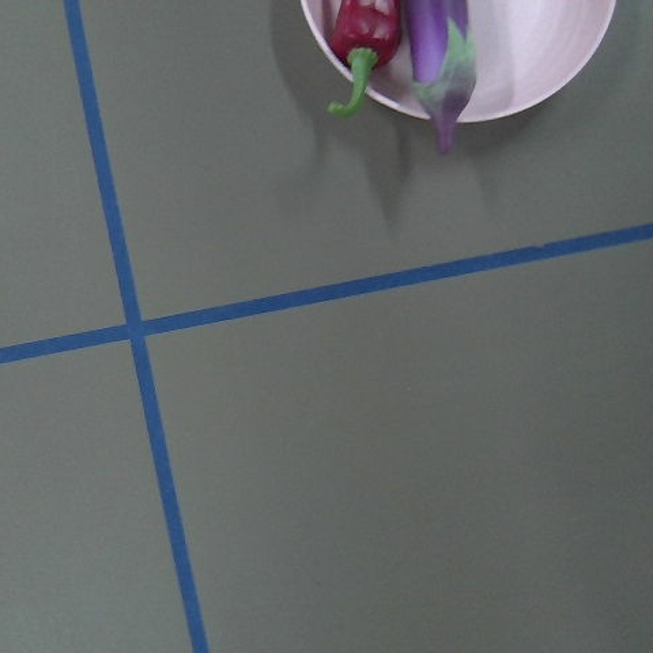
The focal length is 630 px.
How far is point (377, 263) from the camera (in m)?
0.42
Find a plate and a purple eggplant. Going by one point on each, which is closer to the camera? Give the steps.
Plate: at (533, 44), depth ≈ 42.0 cm
Purple eggplant: at (437, 23), depth ≈ 37.5 cm
Compare the depths: 37.5 < 42.0
Answer: purple eggplant
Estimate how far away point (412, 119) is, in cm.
42.3
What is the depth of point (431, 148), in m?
0.42
